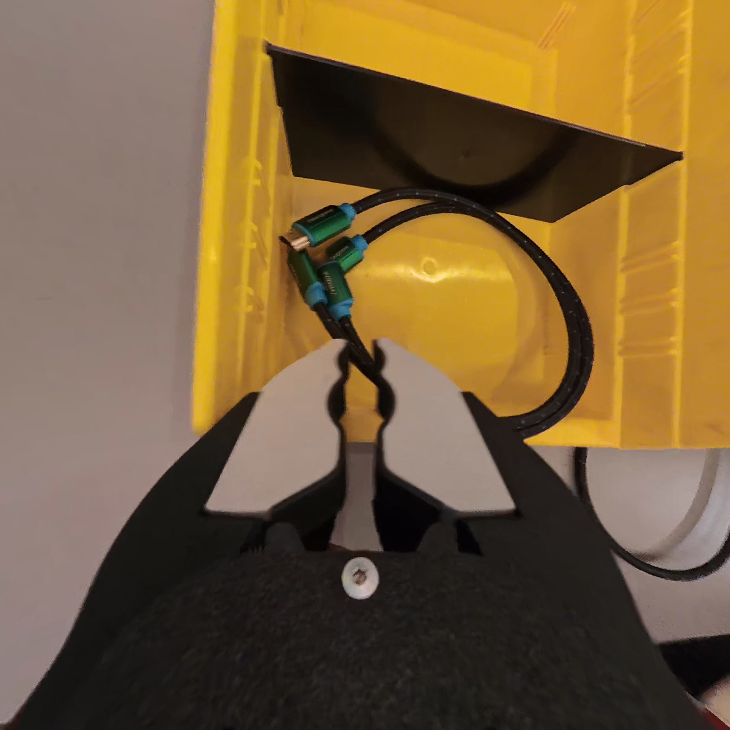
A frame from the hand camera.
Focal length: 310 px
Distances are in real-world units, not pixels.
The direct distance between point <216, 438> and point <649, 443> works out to 7.9 inches.
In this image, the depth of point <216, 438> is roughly 3.1 inches.
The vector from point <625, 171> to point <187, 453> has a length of 9.3 inches.
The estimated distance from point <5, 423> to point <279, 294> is 6.1 inches.
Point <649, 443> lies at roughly 6.2 inches from the camera.
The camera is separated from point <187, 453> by 2.9 inches.
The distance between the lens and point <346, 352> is 4.7 inches.
